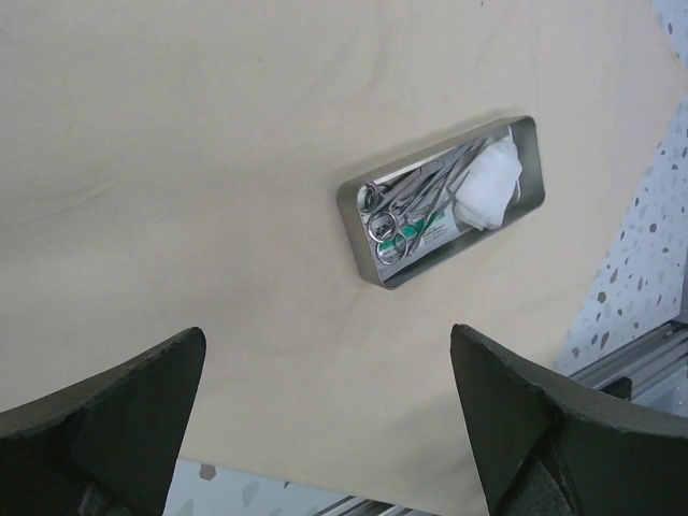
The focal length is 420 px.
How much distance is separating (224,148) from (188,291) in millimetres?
97

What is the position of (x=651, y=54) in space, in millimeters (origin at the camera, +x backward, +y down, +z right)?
(-492, -246, 357)

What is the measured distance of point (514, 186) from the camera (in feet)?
1.286

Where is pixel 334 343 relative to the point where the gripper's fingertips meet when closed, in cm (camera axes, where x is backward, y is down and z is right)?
(-19.5, 4.3, -0.5)

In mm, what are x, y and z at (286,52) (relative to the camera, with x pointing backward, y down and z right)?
(-278, -140, -43)

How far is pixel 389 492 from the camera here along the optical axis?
1.345ft

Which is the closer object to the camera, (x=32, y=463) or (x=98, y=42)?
(x=32, y=463)

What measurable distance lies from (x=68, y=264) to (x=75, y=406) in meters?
0.195

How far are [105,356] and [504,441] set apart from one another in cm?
24.8

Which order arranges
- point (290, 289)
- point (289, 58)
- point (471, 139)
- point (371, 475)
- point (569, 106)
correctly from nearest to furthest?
point (289, 58), point (290, 289), point (471, 139), point (371, 475), point (569, 106)

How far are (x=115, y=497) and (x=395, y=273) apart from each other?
27.7 centimetres

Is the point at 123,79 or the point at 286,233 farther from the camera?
the point at 286,233

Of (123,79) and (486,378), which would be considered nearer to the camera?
(486,378)

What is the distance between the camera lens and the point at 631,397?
63.1 cm

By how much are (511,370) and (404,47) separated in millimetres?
292

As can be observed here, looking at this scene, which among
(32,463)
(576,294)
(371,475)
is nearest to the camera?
(32,463)

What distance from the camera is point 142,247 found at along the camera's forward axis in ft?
0.845

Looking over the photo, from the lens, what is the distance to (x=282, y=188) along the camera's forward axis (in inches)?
11.59

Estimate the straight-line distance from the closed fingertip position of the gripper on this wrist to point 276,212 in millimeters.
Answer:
165

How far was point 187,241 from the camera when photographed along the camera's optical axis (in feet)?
0.886

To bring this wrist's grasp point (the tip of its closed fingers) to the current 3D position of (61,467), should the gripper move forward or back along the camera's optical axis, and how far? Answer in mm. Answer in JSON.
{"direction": "back", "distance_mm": 75}

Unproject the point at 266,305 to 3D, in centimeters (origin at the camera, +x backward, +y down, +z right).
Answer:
(-30.5, 3.2, -6.2)

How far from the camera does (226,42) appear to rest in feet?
0.849

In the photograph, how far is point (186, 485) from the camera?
0.991 feet

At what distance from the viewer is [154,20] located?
0.780ft

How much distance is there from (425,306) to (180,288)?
21.3 cm

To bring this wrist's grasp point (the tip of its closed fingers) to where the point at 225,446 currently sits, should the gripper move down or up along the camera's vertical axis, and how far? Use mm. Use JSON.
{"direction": "down", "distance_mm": 114}
